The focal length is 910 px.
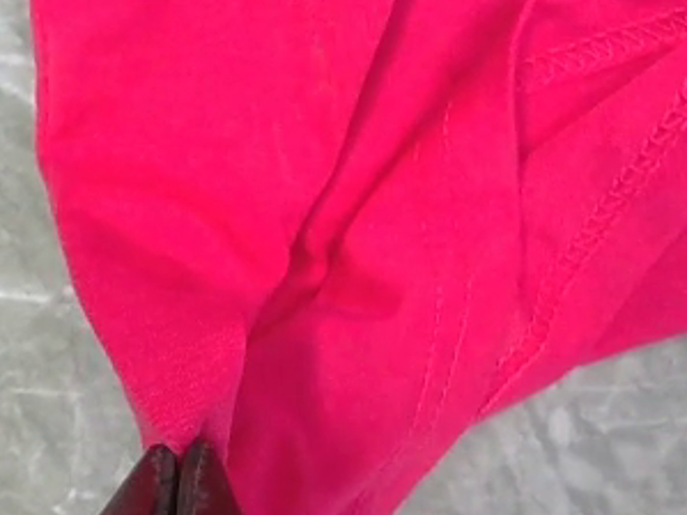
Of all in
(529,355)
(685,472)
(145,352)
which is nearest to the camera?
(145,352)

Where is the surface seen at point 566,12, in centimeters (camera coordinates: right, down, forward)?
(4.3, -4.7, 19.0)

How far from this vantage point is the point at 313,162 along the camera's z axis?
190 millimetres

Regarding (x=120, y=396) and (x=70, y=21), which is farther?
(x=120, y=396)

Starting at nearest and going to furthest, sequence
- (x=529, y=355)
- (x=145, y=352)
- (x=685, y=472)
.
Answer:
(x=145, y=352) → (x=529, y=355) → (x=685, y=472)

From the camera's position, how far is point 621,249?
0.199m

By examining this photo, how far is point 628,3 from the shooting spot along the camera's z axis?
0.192 m

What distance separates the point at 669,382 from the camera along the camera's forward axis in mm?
221

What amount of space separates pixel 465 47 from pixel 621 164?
4.0 centimetres

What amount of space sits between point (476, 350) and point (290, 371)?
0.040 m

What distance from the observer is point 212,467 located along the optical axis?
0.423 feet

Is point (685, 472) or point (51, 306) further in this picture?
point (685, 472)

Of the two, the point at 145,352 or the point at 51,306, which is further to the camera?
the point at 51,306

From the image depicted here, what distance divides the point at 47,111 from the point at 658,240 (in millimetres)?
131

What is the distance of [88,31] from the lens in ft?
0.604

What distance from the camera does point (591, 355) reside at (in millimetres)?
210

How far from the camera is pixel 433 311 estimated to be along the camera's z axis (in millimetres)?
192

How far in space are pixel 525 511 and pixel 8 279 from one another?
0.455 ft

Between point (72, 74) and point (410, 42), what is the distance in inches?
2.71

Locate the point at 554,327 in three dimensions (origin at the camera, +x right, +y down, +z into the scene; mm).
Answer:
(45, 15, 201)

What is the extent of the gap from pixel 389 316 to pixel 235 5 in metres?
0.070

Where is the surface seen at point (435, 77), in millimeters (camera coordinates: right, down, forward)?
(18, -36, 191)

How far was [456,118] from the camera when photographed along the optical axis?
19.0 cm
